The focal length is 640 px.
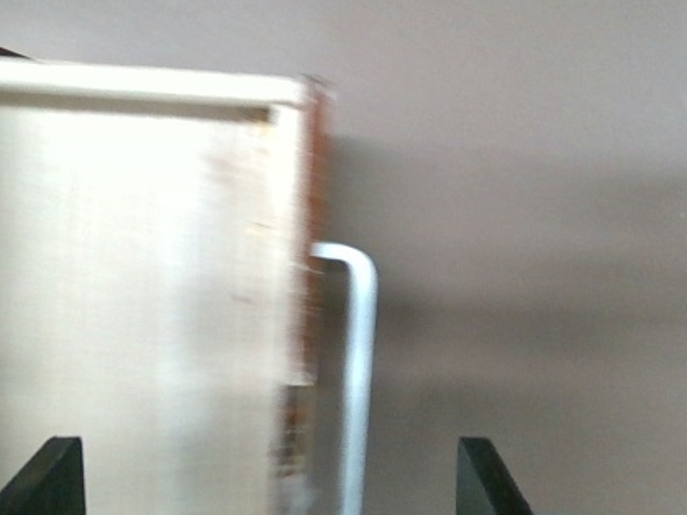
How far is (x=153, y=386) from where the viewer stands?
351 mm

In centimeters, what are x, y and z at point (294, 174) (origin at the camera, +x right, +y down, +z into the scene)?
(-2.4, -4.0, 30.0)

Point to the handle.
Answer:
(348, 387)

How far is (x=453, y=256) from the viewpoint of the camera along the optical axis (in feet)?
1.55

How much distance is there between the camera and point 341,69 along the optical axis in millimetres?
444

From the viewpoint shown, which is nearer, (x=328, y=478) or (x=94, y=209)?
(x=94, y=209)

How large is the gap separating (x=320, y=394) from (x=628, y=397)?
0.23 meters

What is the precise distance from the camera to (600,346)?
1.608ft

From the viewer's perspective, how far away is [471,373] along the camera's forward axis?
0.49 meters

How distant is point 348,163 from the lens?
45.5cm

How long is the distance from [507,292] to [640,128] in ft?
0.50

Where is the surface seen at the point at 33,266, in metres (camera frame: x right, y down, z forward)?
(-0.161, 0.005, 0.322)

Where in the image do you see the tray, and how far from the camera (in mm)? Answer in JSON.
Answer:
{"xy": [86, 304], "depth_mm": 336}

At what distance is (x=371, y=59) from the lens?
44.4 centimetres

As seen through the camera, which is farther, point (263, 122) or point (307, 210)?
point (263, 122)

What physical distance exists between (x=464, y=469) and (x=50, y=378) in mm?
267

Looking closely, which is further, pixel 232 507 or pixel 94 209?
pixel 232 507

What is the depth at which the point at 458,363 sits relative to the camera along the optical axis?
0.48 m

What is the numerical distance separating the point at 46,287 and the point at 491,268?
0.992 ft
